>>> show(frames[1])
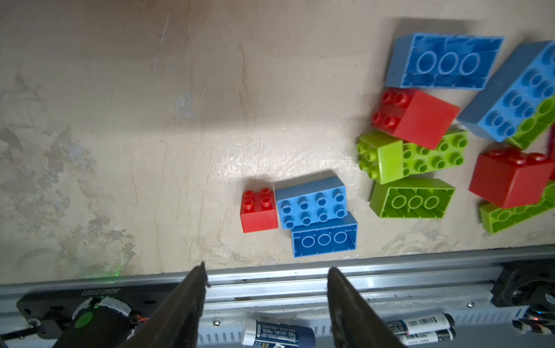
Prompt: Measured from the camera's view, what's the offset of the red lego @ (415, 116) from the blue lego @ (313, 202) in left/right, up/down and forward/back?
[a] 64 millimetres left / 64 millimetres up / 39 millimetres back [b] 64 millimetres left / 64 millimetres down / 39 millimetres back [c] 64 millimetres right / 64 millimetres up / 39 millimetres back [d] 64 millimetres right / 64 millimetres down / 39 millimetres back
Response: c

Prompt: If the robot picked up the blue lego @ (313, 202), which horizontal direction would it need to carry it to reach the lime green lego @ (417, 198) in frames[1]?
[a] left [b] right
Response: b

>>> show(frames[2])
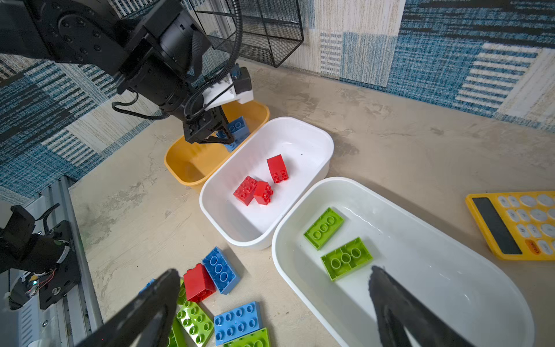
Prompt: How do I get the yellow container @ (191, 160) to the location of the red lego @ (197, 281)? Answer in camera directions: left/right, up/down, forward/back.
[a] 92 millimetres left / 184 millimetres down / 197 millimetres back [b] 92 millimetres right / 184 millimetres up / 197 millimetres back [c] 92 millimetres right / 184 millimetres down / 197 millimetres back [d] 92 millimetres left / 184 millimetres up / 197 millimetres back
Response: c

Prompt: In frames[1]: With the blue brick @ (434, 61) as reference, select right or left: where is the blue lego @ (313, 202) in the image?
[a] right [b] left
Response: b

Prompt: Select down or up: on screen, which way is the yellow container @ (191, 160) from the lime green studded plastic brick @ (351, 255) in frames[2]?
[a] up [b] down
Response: a

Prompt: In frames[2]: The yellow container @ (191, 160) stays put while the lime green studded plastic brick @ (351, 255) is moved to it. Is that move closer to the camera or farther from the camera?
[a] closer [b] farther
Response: b

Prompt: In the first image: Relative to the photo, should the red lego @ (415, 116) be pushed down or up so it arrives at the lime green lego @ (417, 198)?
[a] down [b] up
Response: a

